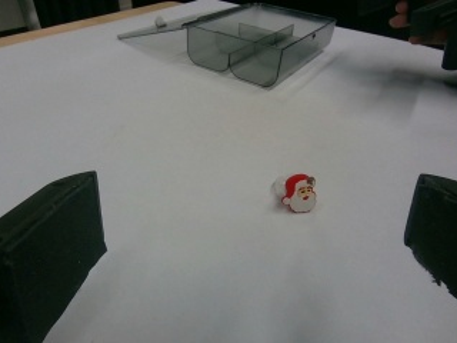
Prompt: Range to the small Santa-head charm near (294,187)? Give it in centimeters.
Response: 19.4 cm

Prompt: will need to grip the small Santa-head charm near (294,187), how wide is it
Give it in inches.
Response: 1.0 in

